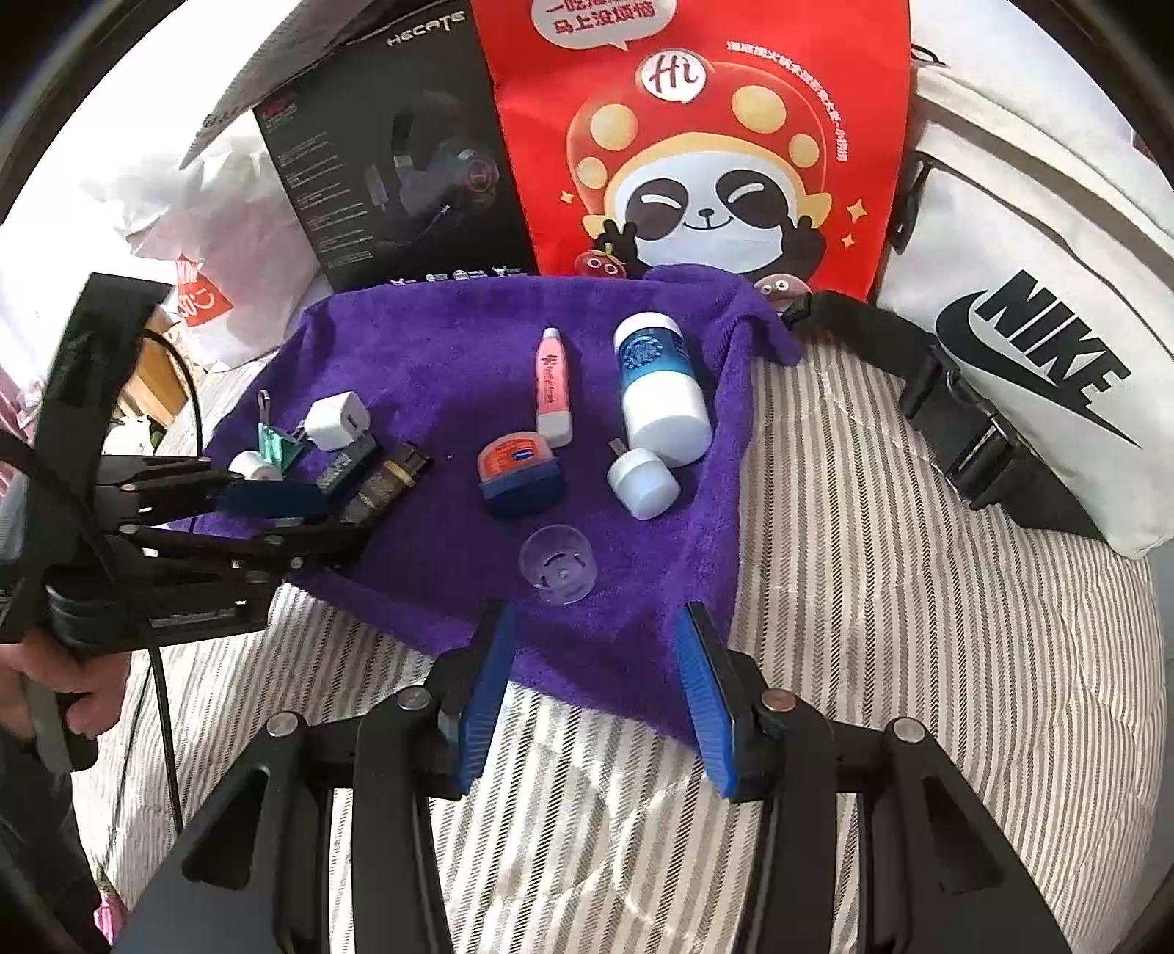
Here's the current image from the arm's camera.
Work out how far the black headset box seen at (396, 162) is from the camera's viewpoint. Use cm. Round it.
23 centimeters
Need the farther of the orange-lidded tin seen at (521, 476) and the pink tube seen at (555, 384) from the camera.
the pink tube
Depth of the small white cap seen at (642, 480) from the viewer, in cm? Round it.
18 centimeters
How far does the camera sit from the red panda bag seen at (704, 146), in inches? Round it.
7 inches
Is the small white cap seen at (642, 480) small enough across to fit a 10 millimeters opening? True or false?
false
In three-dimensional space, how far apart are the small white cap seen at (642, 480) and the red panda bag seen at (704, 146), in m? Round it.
0.18 meters
